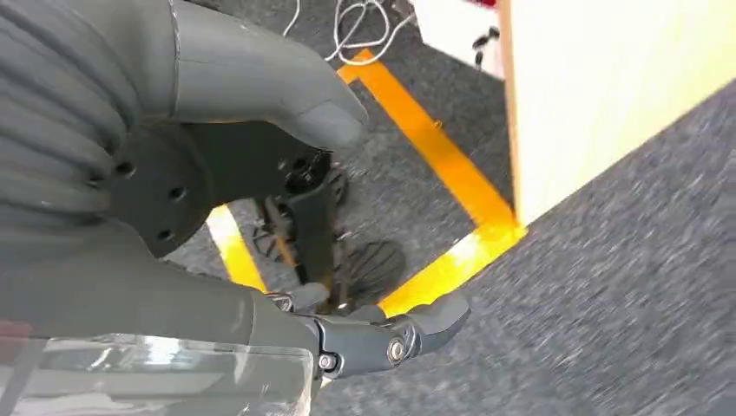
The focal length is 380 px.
30 inches: is the spot at column 622, row 220 farther than that from the camera? Return a boolean.

false

Please tell me the depth of the spot at column 657, row 125 as seen from the camera. I need it in inches.

The spot at column 657, row 125 lies at roughly 23.9 inches from the camera.

How far is the spot at column 670, row 313 away from the spot at column 443, row 378? I need it in inches.

From the spot at column 670, row 313 to the spot at column 443, row 378 it is 13.7 inches.

Find the depth of the spot at column 637, row 150. I need it in inches.

The spot at column 637, row 150 sits 25.0 inches from the camera.

From where the camera sits, does the spot at column 498, row 178 lie nearer than the spot at column 626, row 238? Return a boolean.

false

The spot at column 443, row 378 is how far from the camera? I need it in inches.

The spot at column 443, row 378 has a depth from the camera of 24.4 inches.

From where this photo was taken, how far away is the spot at column 670, row 313? I need it in inches.

The range from the camera to the spot at column 670, row 313 is 21.2 inches.

How distant is the spot at column 622, row 220 from the spot at column 498, row 178? I need it in inches.

distance from the spot at column 498, row 178 to the spot at column 622, row 220 is roughly 8.3 inches

